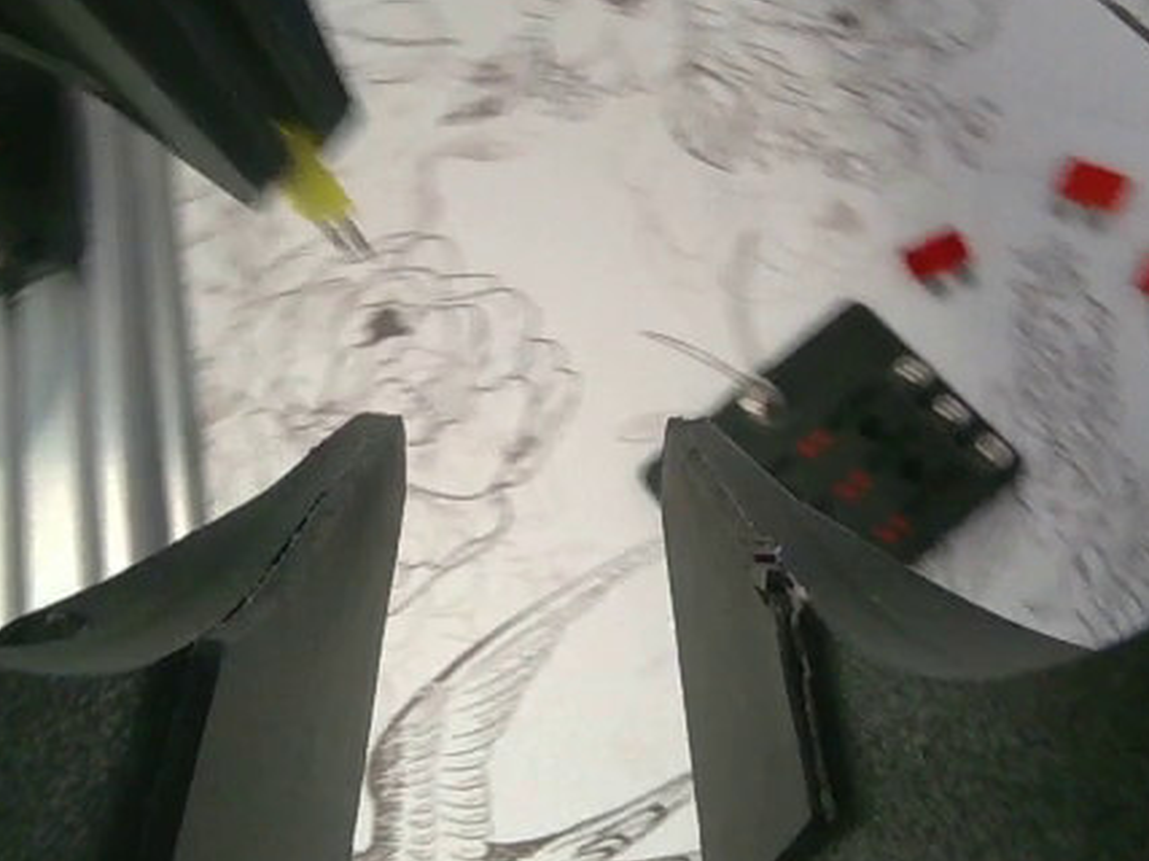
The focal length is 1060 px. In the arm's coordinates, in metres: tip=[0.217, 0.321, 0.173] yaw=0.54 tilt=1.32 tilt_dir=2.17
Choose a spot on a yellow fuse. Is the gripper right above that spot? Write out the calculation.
Yellow fuse: at (318, 200)
Going straight down, the gripper lands at: (673, 620)
Offset right in the picture ≈ -0.017 m
Offset up in the picture ≈ 0.023 m
Picture right, in the arm's axes = (cos(yaw), sin(yaw)) = (cos(0.54), sin(0.54)) = (0.858, 0.514)
Picture up, in the arm's axes = (-sin(yaw), cos(yaw)) = (-0.514, 0.858)
Move = offset right × picture right + offset up × picture up = -0.017 × (0.858, 0.514) + 0.023 × (-0.514, 0.858) = (-0.026, 0.011) m
Target = tip + move = (0.217, 0.321) + (-0.026, 0.011) = (0.191, 0.332) m
Distance to move = √((-0.026)² + 0.011²) = 0.028 m
Lined up (within 0.02 m)? 0.028 ≥ 0.02, so no
